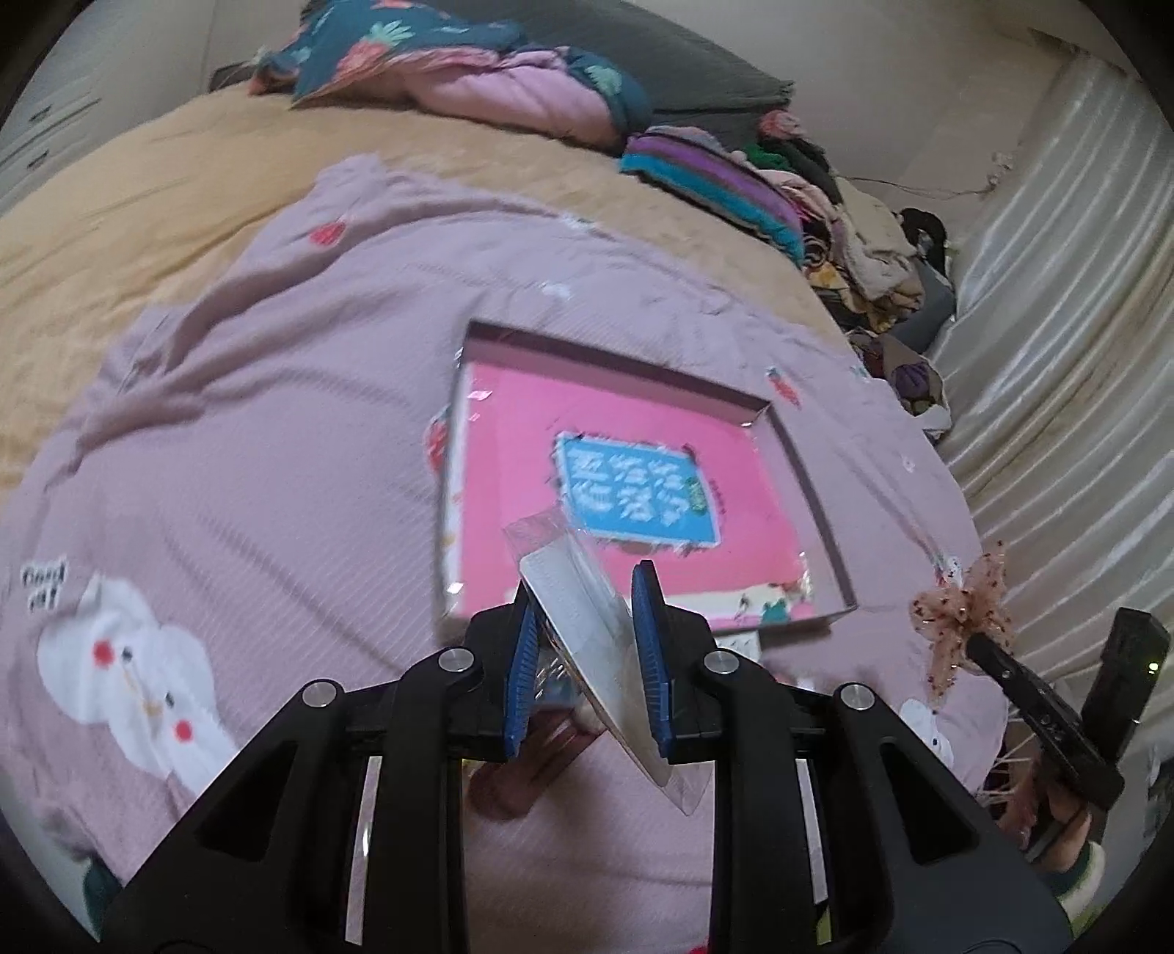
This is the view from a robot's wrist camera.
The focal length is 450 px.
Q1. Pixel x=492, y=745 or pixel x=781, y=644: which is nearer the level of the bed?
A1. Pixel x=781, y=644

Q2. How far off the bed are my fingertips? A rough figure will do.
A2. 0.12 m

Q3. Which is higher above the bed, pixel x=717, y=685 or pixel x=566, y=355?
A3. Pixel x=717, y=685

